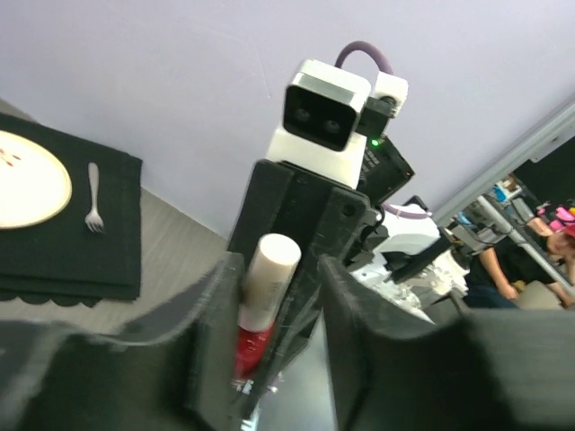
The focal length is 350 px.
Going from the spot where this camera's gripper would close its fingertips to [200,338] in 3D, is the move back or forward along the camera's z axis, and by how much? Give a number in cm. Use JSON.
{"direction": "back", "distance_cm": 7.7}

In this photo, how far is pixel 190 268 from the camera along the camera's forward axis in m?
0.68

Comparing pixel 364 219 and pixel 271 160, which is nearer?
pixel 364 219

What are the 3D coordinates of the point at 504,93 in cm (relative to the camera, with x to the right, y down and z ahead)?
(37.4, -21.4, 60.3)

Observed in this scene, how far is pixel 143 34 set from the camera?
0.63 m

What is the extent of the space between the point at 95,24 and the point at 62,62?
0.11 metres

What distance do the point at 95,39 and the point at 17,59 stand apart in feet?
0.57

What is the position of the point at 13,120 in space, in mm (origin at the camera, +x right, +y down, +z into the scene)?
(-497, -175, 631)

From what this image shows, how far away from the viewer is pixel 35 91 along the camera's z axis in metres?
0.71

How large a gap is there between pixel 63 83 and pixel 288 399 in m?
0.74

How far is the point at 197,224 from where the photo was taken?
2.519 ft

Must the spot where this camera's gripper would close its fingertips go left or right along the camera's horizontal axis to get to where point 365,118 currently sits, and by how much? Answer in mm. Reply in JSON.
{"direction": "right", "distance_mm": 47}

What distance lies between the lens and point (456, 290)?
1343 mm

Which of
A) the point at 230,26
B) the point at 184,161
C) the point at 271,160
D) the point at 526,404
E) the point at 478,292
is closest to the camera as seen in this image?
the point at 526,404

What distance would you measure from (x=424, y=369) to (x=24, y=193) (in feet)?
2.21

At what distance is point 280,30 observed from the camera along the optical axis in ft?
1.96

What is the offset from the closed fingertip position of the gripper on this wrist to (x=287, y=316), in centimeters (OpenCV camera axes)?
(0.3, 3.0, 2.4)

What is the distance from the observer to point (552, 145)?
0.72 metres

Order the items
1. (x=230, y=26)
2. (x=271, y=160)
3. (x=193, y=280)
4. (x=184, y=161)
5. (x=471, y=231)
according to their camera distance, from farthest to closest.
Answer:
(x=471, y=231)
(x=184, y=161)
(x=193, y=280)
(x=230, y=26)
(x=271, y=160)

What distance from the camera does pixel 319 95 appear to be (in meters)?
0.18

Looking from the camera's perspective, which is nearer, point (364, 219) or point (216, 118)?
point (364, 219)

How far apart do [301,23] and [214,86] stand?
195 millimetres

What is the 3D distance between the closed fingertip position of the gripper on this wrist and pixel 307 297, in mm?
40

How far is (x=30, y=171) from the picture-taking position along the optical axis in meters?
0.59

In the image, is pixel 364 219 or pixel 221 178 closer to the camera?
pixel 364 219

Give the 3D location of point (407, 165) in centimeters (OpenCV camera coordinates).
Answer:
(9.2, -4.0, 27.3)

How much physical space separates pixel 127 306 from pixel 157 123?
373mm
